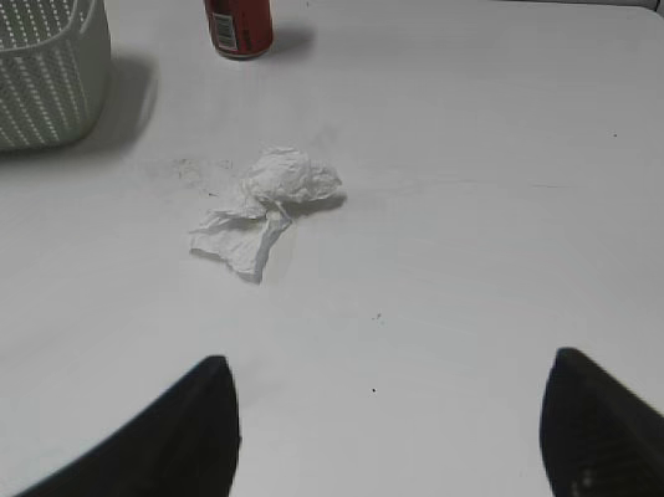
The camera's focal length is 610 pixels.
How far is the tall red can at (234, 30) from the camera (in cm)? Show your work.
True span ≈ 5.2 cm
Edge pixels: (209, 30), (272, 30)
Span in the image = 272 - 209 = 63 px
Distance = focal length · true span / span in the image = 610 · 5.2 / 63 = 50.3 cm
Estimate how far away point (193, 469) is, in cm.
9.6
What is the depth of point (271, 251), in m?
0.40
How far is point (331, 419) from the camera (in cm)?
33.2
